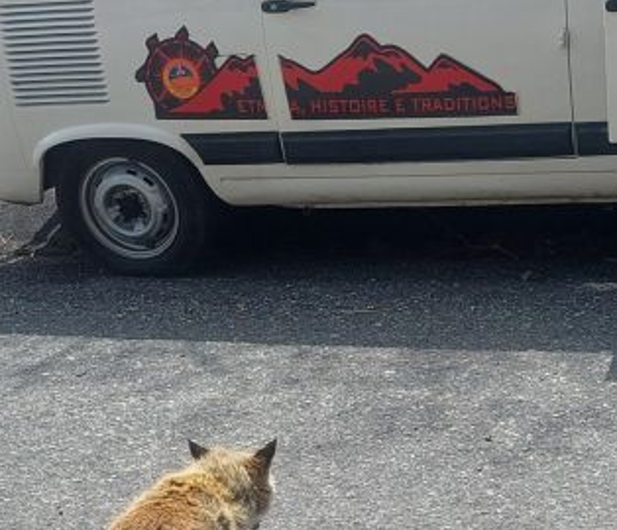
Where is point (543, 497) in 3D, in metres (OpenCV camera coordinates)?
(0.77, 0.76, 5.65)

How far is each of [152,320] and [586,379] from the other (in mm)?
2160

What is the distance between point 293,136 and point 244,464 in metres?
2.70

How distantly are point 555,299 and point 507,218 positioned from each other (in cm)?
117

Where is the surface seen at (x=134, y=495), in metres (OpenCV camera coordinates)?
(-0.60, 0.80, 6.04)

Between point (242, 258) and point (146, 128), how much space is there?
922mm

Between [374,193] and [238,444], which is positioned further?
[374,193]

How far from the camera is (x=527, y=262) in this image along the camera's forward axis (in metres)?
7.82

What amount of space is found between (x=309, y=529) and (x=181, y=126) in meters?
2.66

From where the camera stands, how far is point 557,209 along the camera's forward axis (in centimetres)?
844

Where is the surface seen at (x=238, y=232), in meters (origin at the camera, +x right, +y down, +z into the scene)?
(-0.35, -0.16, 8.72)

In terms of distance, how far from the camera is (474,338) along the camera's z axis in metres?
7.02

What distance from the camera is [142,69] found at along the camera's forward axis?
25.4ft

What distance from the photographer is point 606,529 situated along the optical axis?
5.39m

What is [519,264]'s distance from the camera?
781 cm

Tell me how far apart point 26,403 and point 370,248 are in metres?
2.04

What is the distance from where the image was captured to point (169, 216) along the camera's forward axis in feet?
26.8

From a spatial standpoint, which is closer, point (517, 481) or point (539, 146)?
point (517, 481)

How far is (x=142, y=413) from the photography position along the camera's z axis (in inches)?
266

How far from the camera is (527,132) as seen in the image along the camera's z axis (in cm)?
721
